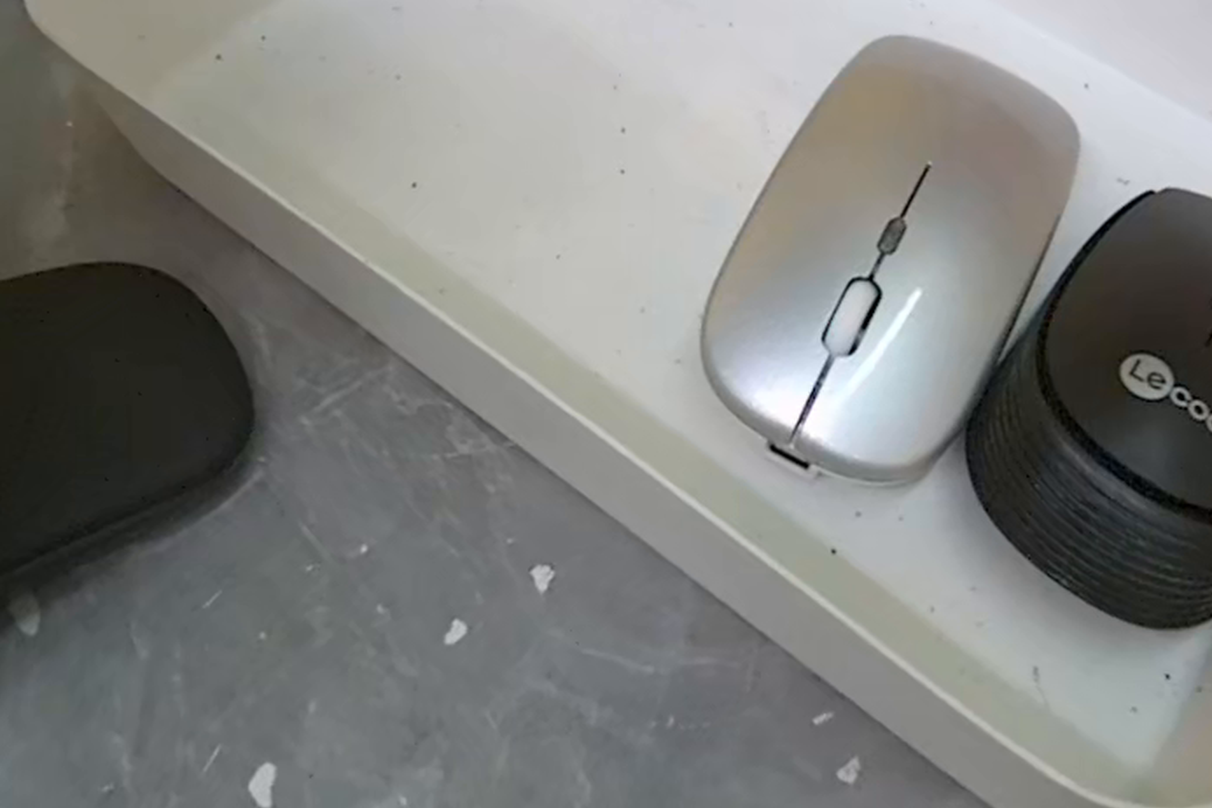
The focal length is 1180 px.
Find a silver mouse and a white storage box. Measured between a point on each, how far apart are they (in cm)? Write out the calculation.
Silver mouse: at (887, 252), depth ≈ 23.9 cm
White storage box: at (480, 4), depth ≈ 30.6 cm
Gap in the image plane ≈ 11.5 cm
Depth gap = 30.6 - 23.9 = 6.7 cm
Straight-line distance = sqrt(gap in the image plane^2 + depth gap^2) = sqrt(11.5^2 + 6.7^2) = 13.3 cm
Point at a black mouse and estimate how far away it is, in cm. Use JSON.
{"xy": [1179, 375], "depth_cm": 21.5}
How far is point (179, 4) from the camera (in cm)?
27.8
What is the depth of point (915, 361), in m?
0.229
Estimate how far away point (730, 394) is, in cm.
22.9
